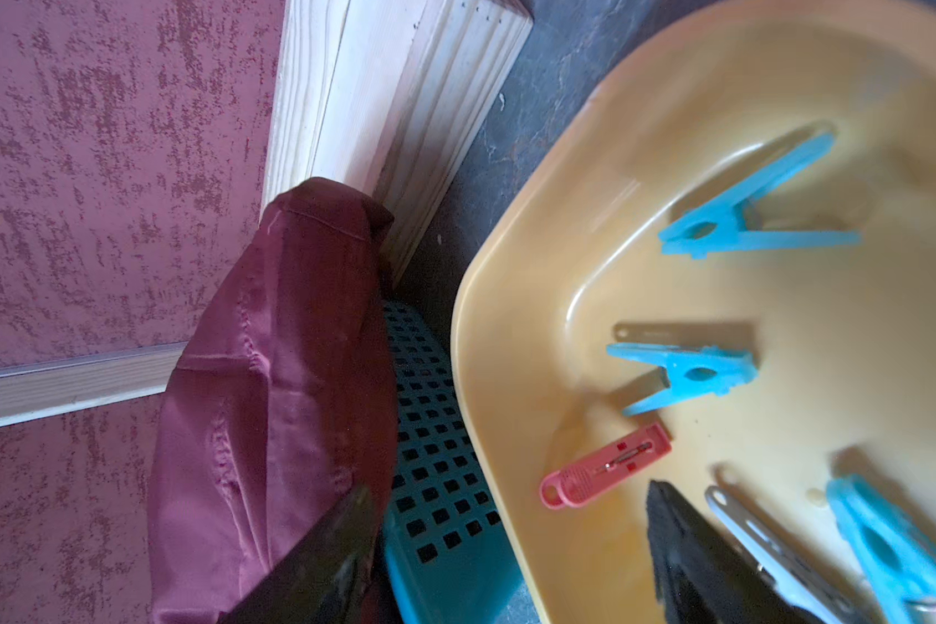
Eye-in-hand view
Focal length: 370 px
Is the teal basket at pixel (x=447, y=552) located at the right of the gripper, in this picture?
Nope
How far must the end effector move forward until its tips are level with the clothespin at pixel (x=709, y=230)?
Roughly 69 mm
the move, not forward, that aims the claw at the clothespin at pixel (x=709, y=230)?
73 mm to the right, 46 mm up
In a straight line, how far is the red clip at pixel (x=595, y=473) from the fingertips?
Roughly 56 mm
In image space from the wrist cam, does the gripper go up or down toward the teal basket at pixel (x=447, y=552)?
Down
What's the remaining forward stroke to the teal basket at pixel (x=447, y=552)?
Roughly 36 mm
